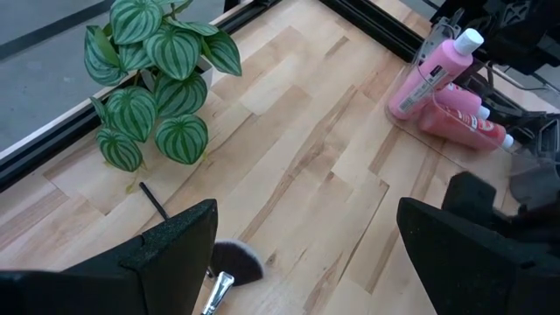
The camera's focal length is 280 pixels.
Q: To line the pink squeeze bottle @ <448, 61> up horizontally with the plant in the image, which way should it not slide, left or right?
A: right
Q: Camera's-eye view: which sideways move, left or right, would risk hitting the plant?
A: left
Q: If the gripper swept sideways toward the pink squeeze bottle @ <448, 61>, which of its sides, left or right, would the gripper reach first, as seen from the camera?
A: left
